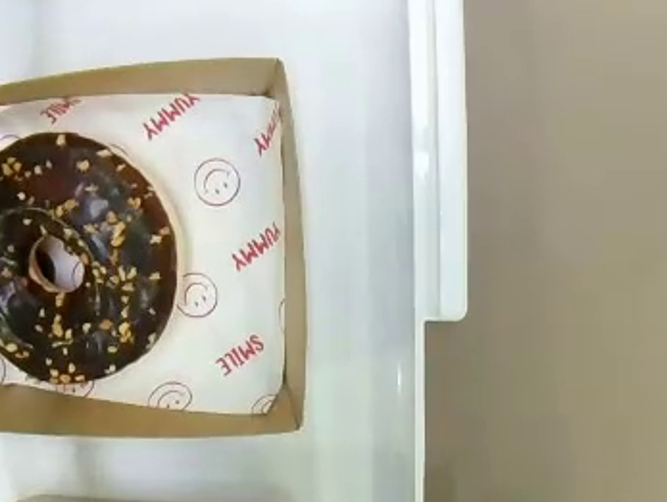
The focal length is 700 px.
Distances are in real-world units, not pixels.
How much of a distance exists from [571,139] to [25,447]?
269 mm

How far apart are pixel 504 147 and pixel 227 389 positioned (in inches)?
5.76

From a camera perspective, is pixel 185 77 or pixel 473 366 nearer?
pixel 185 77

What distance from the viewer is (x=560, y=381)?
0.28 metres

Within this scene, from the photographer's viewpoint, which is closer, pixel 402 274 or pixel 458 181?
pixel 458 181

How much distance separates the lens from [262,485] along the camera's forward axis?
0.28 metres

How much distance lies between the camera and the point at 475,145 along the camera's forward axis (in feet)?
0.87

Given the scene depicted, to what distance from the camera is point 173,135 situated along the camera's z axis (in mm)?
262

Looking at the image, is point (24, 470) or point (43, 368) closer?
point (43, 368)

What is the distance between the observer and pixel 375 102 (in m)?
0.26

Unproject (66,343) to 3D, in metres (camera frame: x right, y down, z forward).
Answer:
(-0.100, 0.033, 0.247)

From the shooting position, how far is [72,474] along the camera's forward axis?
0.942 feet

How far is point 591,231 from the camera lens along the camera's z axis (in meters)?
0.27

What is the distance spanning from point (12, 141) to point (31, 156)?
0.087 ft

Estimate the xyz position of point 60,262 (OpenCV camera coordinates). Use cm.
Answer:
(-10.3, 0.3, 25.1)

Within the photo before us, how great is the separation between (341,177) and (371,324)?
2.28 inches

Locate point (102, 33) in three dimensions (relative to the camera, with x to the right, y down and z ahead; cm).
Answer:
(-9.0, -8.7, 25.7)

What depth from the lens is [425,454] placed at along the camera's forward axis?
28.4 cm

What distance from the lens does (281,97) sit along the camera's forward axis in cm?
24.8

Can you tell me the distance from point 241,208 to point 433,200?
0.07 metres

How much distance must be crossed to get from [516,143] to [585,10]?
6.2 centimetres
